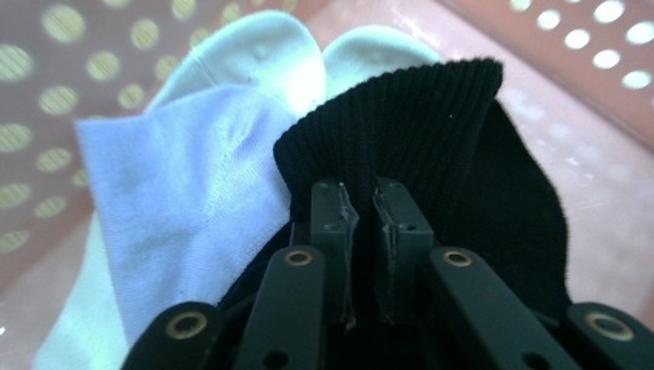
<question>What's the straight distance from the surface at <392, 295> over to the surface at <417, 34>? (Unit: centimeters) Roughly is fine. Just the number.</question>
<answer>14</answer>
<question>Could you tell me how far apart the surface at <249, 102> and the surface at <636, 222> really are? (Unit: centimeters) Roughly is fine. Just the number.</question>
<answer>18</answer>
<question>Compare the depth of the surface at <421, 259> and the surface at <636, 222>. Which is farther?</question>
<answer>surface at <636, 222></answer>
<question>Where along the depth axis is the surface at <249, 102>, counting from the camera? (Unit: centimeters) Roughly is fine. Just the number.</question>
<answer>13</answer>
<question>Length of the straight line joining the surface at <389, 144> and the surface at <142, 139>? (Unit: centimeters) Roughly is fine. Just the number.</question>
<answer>8</answer>
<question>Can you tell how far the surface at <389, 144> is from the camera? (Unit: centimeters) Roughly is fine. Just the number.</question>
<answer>11</answer>
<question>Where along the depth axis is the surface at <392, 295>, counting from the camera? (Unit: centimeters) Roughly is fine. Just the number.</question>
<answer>8</answer>
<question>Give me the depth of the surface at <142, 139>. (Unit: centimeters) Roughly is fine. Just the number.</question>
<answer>11</answer>
